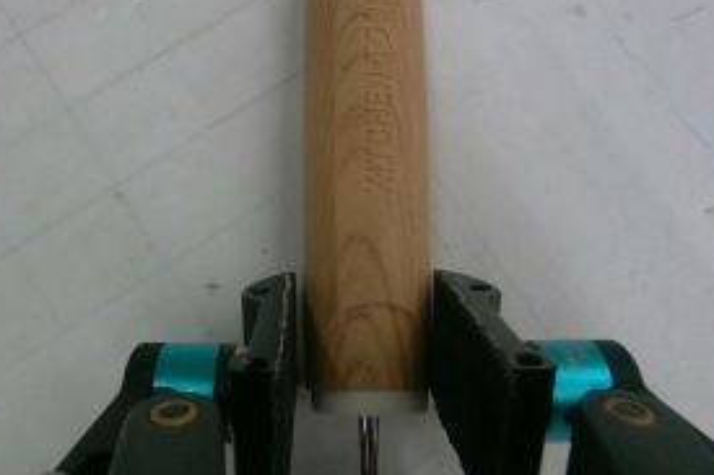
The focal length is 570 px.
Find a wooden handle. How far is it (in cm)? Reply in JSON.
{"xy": [364, 284], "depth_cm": 8.7}
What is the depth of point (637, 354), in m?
0.11
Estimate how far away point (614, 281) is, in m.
0.11
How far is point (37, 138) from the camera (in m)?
0.11
